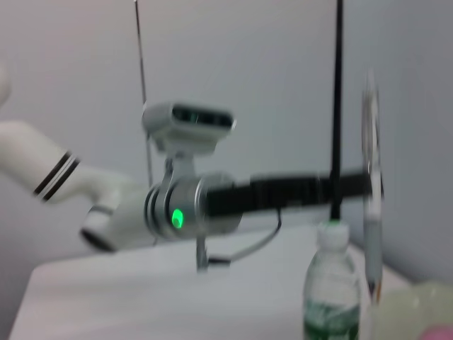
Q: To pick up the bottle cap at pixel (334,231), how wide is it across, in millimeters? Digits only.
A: 31
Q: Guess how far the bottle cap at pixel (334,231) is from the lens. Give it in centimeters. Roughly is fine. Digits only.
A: 43
